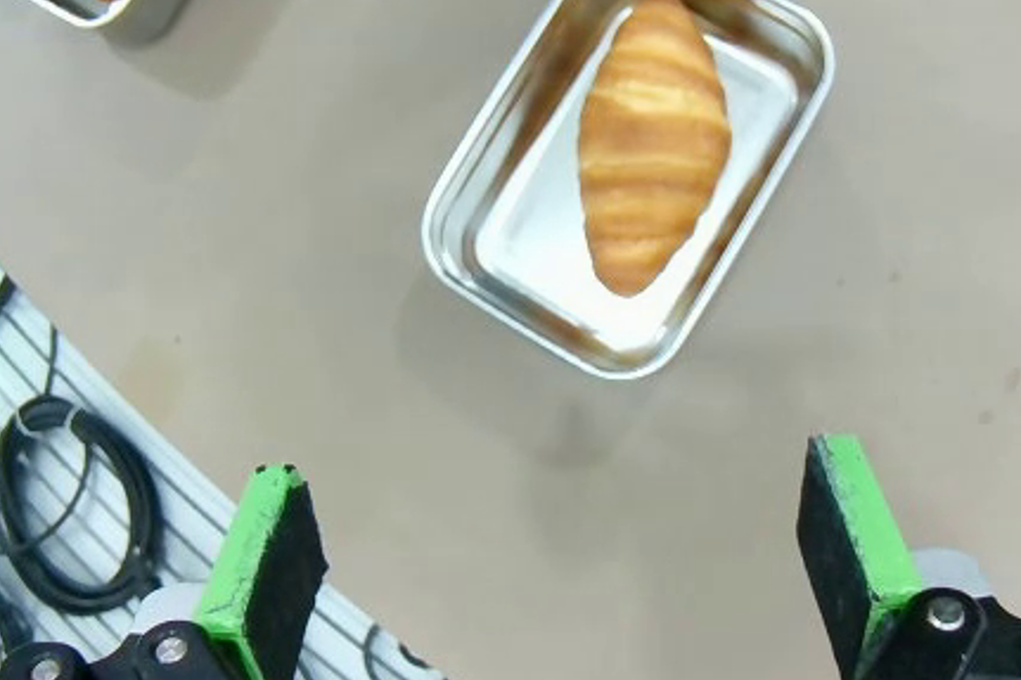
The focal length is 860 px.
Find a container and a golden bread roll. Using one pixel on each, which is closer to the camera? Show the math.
Container: at (503, 223), depth ≈ 42.9 cm
Golden bread roll: at (655, 136), depth ≈ 37.2 cm
Comparison: 37.2 < 42.9
Closer to the camera: golden bread roll
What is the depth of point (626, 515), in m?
0.41
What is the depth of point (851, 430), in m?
0.39
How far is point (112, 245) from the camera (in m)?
0.48
